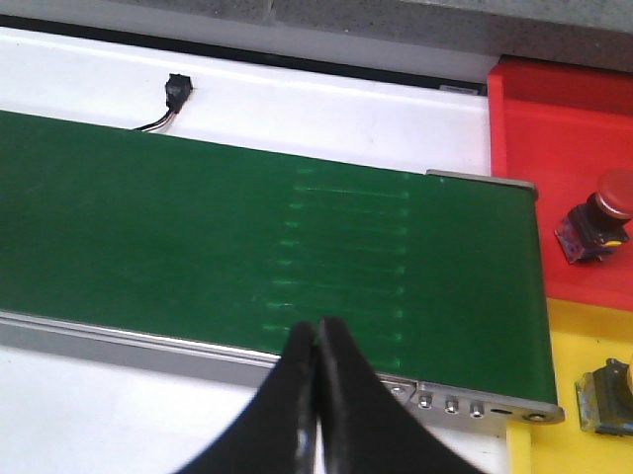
**Question:** Hey, is the yellow tray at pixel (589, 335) within 200mm of your fingertips right now?
**Answer:** nope

